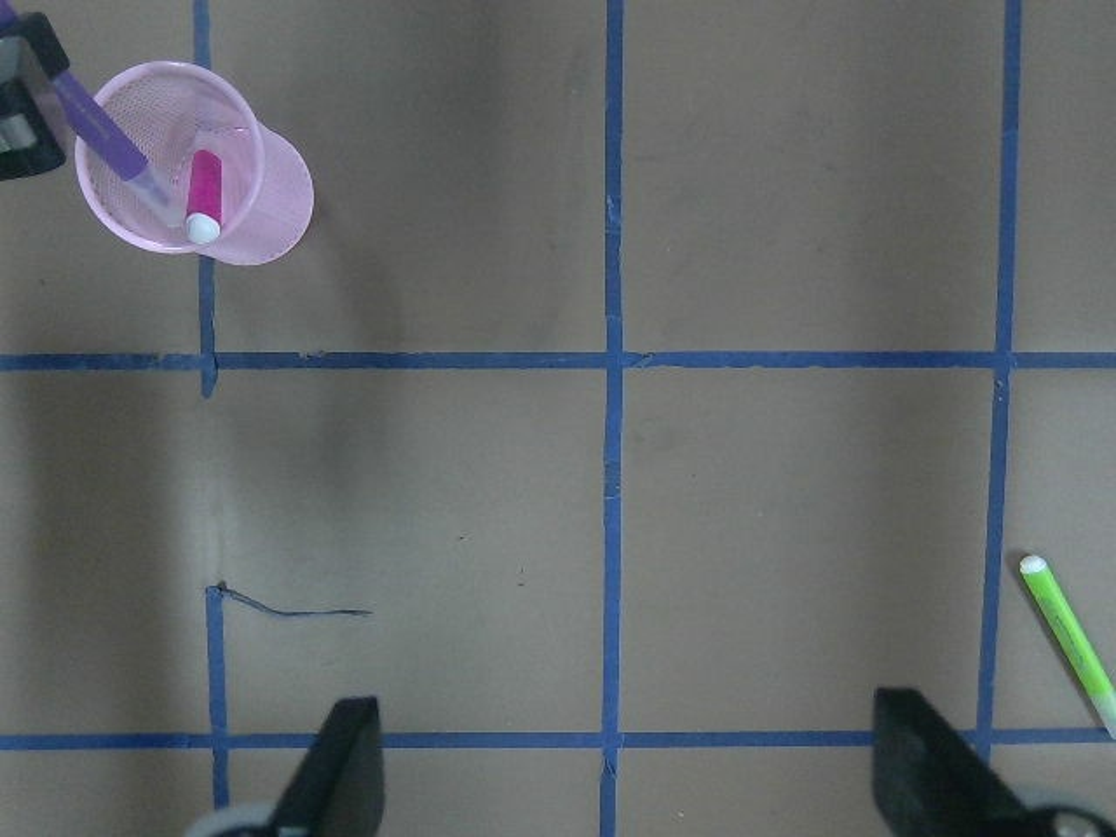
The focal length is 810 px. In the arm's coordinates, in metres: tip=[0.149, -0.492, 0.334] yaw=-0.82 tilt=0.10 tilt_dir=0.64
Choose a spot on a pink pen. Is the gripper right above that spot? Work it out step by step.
Pink pen: pixel (203, 204)
Going straight down, the gripper lands at: (577, 503)
Offset right in the image: about -0.182 m
Offset up in the image: about 0.164 m
Image right, in the arm's axes = (cos(yaw), sin(yaw)) = (cos(-0.82), sin(-0.82)) = (0.682, -0.731)
Image up, in the arm's axes = (-sin(yaw), cos(yaw)) = (0.731, 0.682)
Move = offset right * image right + offset up * image up = -0.182 * (0.682, -0.731) + 0.164 * (0.731, 0.682) = (-0.004, 0.245) m
Target = tip + move = (0.149, -0.492) + (-0.004, 0.245) = (0.145, -0.247) m
Distance to move = sqrt((-0.004)^2 + 0.245^2) = 0.245 m
Lined up (within 0.02 m)? 0.245 >= 0.02, so no
